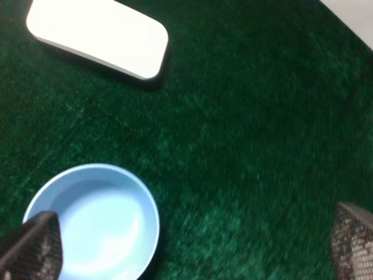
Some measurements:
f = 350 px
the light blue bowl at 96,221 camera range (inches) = 14.1
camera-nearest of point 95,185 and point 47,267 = point 47,267
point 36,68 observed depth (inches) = 14.0
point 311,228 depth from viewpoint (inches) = 17.3
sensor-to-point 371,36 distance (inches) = 18.9
